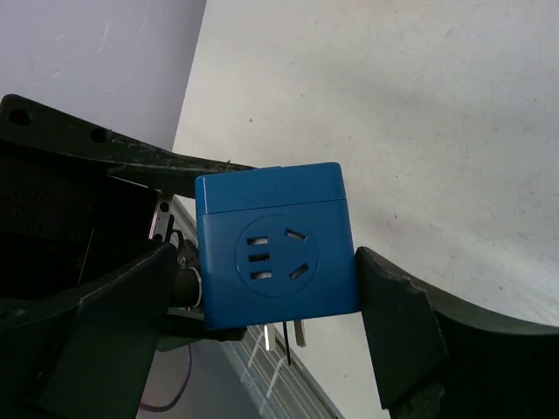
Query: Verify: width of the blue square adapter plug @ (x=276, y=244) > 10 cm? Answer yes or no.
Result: no
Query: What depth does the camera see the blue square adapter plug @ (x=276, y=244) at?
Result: approximately 13.2 cm
